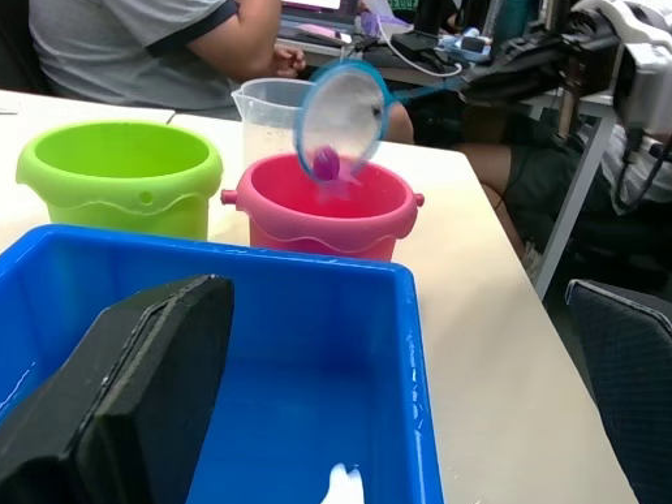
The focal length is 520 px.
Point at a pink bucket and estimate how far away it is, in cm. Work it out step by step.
Position in the image: (292, 214)
Opposite edges: (221, 196), (416, 216)
Size in the image = sqrt((416 - 221)^2 + (216 - 196)^2) = 196 px
Real size ≈ 12.5 cm
Distance = focal length * real size / size in the image = 520 * 12.5 / 196 = 33.2 cm
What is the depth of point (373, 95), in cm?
33.0
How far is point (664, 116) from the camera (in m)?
0.315
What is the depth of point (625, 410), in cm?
7.8
